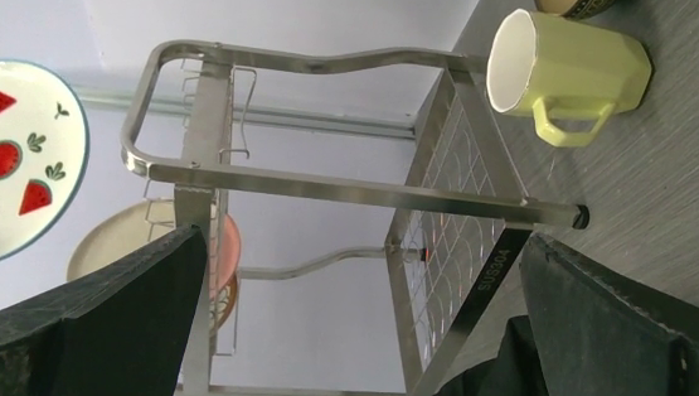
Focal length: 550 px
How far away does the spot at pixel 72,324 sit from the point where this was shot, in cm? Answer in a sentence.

The camera is separated from the spot at pixel 72,324 by 8.7 cm.

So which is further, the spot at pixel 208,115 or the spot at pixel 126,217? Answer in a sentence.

As for the spot at pixel 208,115 and the spot at pixel 126,217, the farther away is the spot at pixel 126,217.

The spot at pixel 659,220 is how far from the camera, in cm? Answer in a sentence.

Looking through the camera, the spot at pixel 659,220 is about 40.4 cm away.

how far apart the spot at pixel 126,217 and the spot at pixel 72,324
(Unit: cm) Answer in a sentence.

The segment joining the spot at pixel 126,217 and the spot at pixel 72,324 has a length of 69.8 cm.

